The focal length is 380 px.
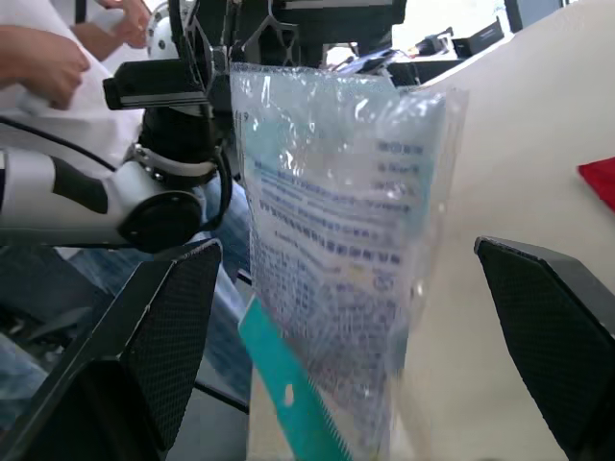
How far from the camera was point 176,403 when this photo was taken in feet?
0.233

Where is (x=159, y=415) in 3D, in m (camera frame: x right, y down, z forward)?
(-0.026, 0.032, 0.065)

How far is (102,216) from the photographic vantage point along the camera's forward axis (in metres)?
0.311

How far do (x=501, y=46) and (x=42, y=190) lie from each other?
70.7 centimetres

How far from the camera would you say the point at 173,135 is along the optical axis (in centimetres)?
29.5

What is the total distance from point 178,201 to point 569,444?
0.311 meters

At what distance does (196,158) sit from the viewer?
0.313 m

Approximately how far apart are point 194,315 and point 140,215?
0.266 metres

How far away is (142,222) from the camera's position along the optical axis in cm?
32.4

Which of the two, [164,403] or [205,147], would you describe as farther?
[205,147]

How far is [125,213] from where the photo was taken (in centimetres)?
31.6

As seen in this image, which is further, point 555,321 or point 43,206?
point 43,206

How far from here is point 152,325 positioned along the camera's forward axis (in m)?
0.064

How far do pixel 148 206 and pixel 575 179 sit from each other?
13.55 inches

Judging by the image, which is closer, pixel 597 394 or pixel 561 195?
pixel 597 394

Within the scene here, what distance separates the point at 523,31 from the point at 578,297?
0.764 metres

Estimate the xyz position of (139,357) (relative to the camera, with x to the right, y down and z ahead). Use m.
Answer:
(-0.027, 0.020, 0.060)

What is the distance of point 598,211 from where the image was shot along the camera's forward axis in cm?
25.7

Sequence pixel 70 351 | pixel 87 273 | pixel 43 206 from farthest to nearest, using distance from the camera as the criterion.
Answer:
pixel 87 273 → pixel 43 206 → pixel 70 351

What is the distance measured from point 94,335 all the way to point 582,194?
323 mm

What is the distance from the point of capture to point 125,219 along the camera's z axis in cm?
31.8

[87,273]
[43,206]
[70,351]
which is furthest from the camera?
[87,273]

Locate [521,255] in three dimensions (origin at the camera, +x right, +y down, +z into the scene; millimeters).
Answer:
(47, 6, 83)
